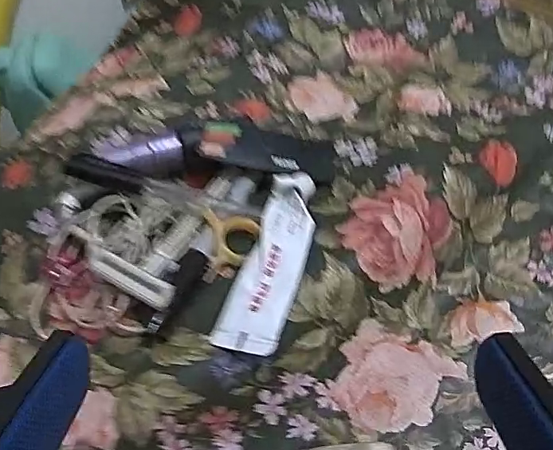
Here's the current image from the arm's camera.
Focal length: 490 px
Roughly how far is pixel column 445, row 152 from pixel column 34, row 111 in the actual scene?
65.8 centimeters

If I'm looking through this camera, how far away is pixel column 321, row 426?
21.1 centimeters

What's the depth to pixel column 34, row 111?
69.6 centimeters

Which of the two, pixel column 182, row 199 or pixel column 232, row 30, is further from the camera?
pixel column 232, row 30

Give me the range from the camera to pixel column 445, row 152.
26.3 centimeters

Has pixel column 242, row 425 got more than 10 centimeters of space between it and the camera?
yes

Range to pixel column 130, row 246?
23.7 centimeters

